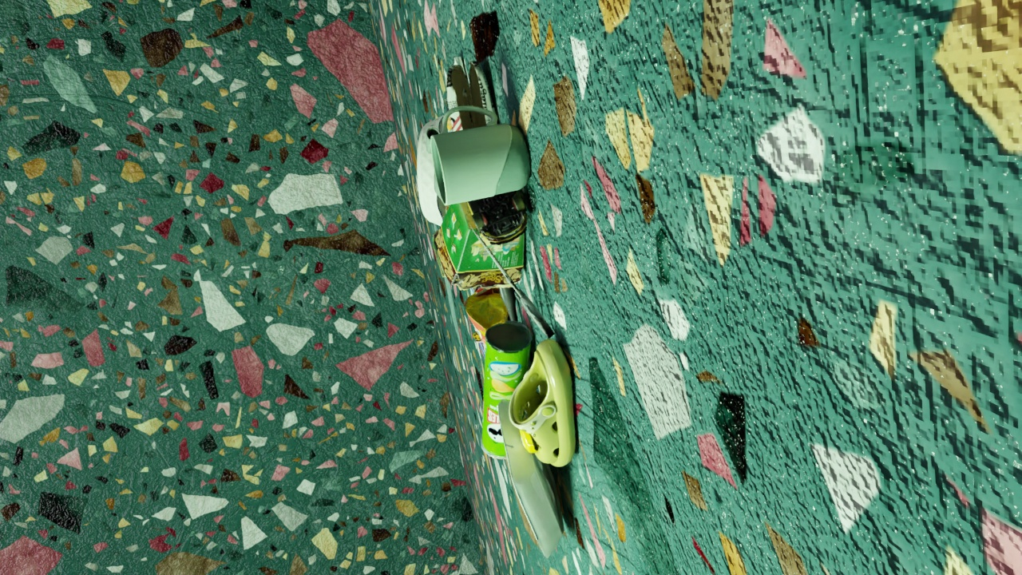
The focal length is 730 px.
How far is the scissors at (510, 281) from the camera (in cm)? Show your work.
Opposite edges: (476, 234), (552, 338)
Physical size across the view: about 16.5 cm
Size in the image = sqrt((552 - 476)^2 + (338 - 234)^2) = 129 px
Distance from the camera = focal length * physical size / size in the image = 730 * 16.5 / 129 = 93.4 cm
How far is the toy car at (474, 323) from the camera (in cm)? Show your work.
Opposite edges: (472, 295), (481, 342)
Physical size across the view: about 9.0 cm
Size in the image = sqrt((481 - 472)^2 + (342 - 295)^2) = 48 px
Distance from the camera = focal length * physical size / size in the image = 730 * 9.0 / 48 = 136.9 cm
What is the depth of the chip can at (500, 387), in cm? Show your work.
Opposite edges: (510, 320), (500, 458)
Physical size across the view: about 21.4 cm
Size in the image = sqrt((510 - 500)^2 + (458 - 320)^2) = 138 px
Distance from the camera = focal length * physical size / size in the image = 730 * 21.4 / 138 = 113.2 cm
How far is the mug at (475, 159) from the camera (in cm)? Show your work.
Opposite edges: (434, 169), (529, 154)
Physical size across the view: about 11.5 cm
Size in the image = sqrt((529 - 434)^2 + (169 - 154)^2) = 96 px
Distance from the camera = focal length * physical size / size in the image = 730 * 11.5 / 96 = 87.4 cm
